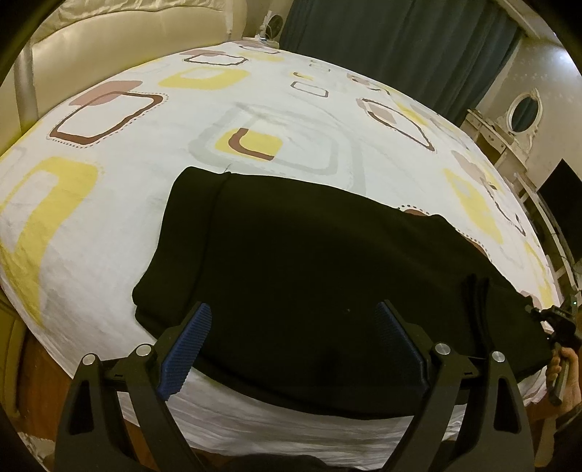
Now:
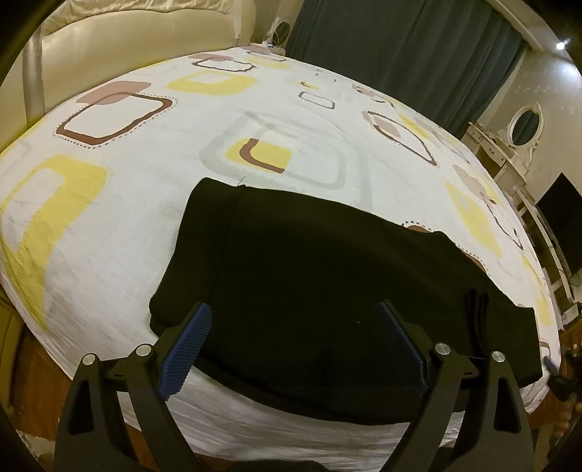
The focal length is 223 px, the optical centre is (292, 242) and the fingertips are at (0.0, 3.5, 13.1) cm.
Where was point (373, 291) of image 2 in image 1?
[370, 284]
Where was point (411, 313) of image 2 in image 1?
[410, 308]
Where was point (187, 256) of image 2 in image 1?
[171, 247]
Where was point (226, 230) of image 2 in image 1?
[208, 217]
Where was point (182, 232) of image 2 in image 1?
[166, 222]
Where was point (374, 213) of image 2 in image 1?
[368, 196]
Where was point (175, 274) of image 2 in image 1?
[159, 265]
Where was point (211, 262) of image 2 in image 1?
[194, 251]
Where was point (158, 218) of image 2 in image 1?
[147, 211]
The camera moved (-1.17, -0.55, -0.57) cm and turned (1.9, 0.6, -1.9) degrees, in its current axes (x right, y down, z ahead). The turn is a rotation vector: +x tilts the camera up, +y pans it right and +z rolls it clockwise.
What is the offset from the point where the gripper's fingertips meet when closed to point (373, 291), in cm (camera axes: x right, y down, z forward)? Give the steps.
Same point in image 1: (370, 284)
Lens distortion: too large to triangulate
Estimated depth ≈ 16.5 cm
Right of the camera ≈ 6.4 cm
Down from the camera ≈ 3.9 cm
Offset = (right, down, depth) − fingertips = (6.4, 3.9, 16.5) − (0.0, 3.5, 13.1) = (6.4, 0.4, 3.4) cm
Between the fingers? no
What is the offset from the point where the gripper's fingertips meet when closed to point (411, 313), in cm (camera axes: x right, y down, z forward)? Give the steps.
Same point in image 1: (410, 308)
Lens distortion: too large to triangulate
Estimated depth ≈ 16.2 cm
Right of the camera ≈ 10.0 cm
Down from the camera ≈ 6.0 cm
Offset = (right, down, depth) − fingertips = (10.0, 6.0, 16.2) − (0.0, 3.5, 13.1) = (10.0, 2.5, 3.1) cm
Between the fingers? no
